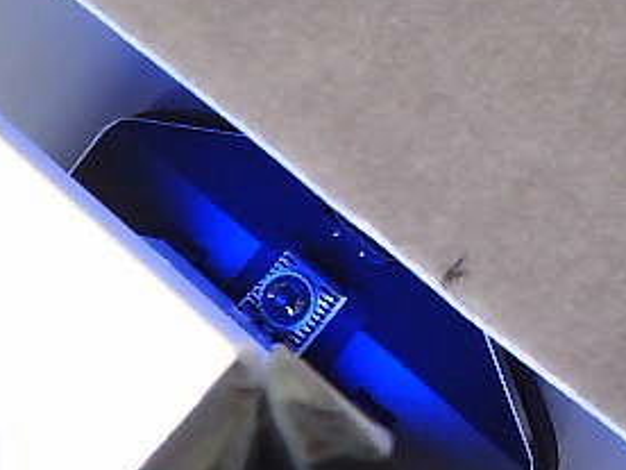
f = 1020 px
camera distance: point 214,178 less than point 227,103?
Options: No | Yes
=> No
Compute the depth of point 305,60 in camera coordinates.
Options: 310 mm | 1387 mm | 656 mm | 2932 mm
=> 310 mm
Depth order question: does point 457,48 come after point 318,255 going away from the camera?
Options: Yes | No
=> No
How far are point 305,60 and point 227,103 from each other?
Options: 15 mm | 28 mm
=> 28 mm
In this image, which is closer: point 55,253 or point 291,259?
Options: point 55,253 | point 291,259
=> point 55,253
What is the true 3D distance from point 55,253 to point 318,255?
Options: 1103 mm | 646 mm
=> 646 mm
